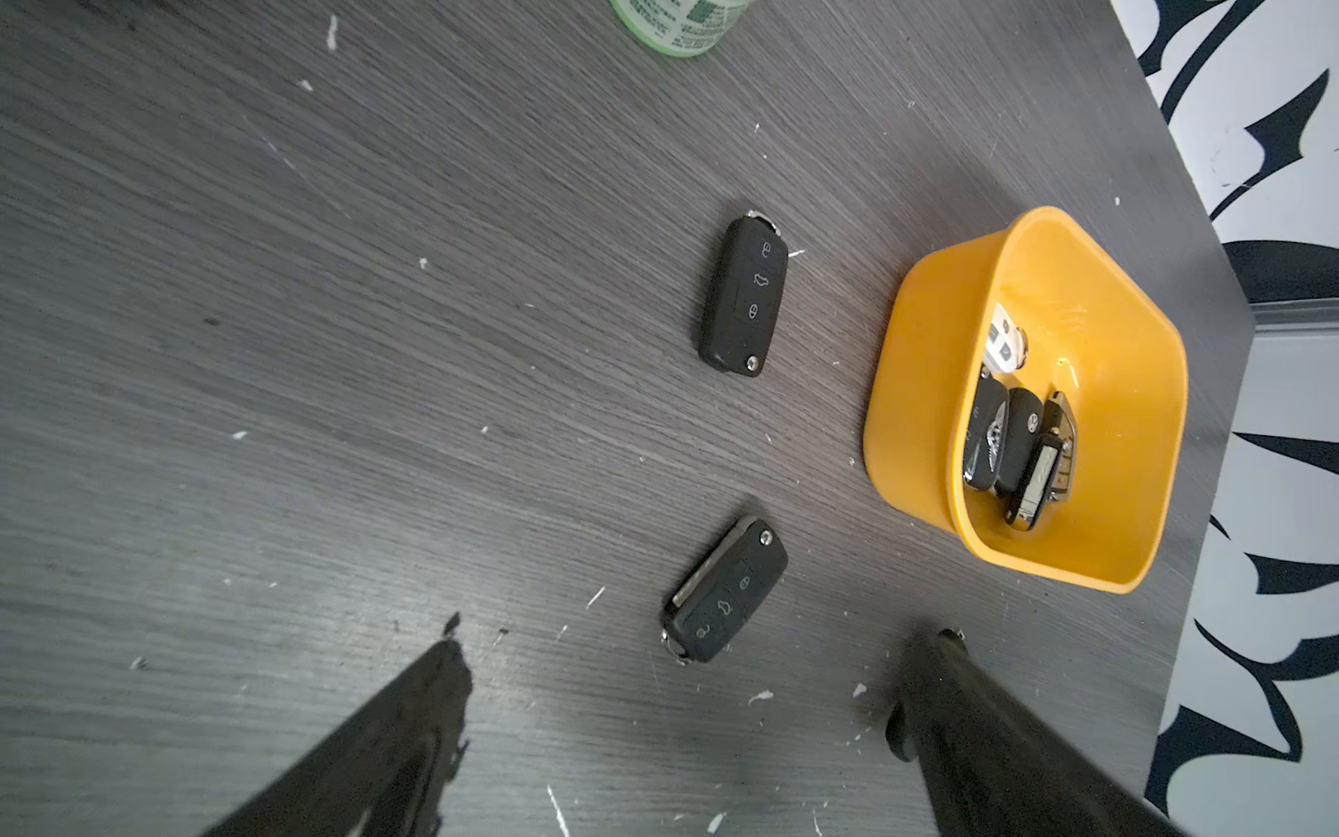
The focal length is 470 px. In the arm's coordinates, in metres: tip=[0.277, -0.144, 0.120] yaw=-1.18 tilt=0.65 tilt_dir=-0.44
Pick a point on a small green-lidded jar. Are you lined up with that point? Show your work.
Small green-lidded jar: at (690, 33)
Spot straight below the gripper: (551, 527)
Offset right in the picture: about 0.051 m
Offset up in the picture: about 0.181 m
Picture right, in the arm's axes = (cos(yaw), sin(yaw)) = (cos(-1.18), sin(-1.18)) = (0.381, -0.925)
Picture up, in the arm's axes = (-sin(yaw), cos(yaw)) = (0.925, 0.381)
Move = offset right * picture right + offset up * picture up = 0.051 * (0.381, -0.925) + 0.181 * (0.925, 0.381) = (0.187, 0.022) m
New position = tip + move = (0.277, -0.144) + (0.187, 0.022) = (0.464, -0.122) m
Distance to move = sqrt(0.187^2 + 0.022^2) = 0.188 m
Lined up (within 0.02 m)? 0.188 >= 0.02, so no
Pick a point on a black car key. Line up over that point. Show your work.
Black car key: at (727, 585)
Spot straight below the gripper: (551, 527)
Offset right in the picture: about 0.074 m
Offset up in the picture: about -0.031 m
Picture right, in the arm's axes = (cos(yaw), sin(yaw)) = (cos(-1.18), sin(-1.18)) = (0.381, -0.925)
Picture up, in the arm's axes = (-sin(yaw), cos(yaw)) = (0.925, 0.381)
Move = offset right * picture right + offset up * picture up = 0.074 * (0.381, -0.925) + (-0.031) * (0.925, 0.381) = (0.000, -0.080) m
New position = tip + move = (0.277, -0.144) + (0.000, -0.080) = (0.277, -0.224) m
Distance to move = sqrt(0.000^2 + (-0.080)^2) = 0.080 m
Lined up before moving (within 0.02 m)? 0.080 >= 0.02, so no
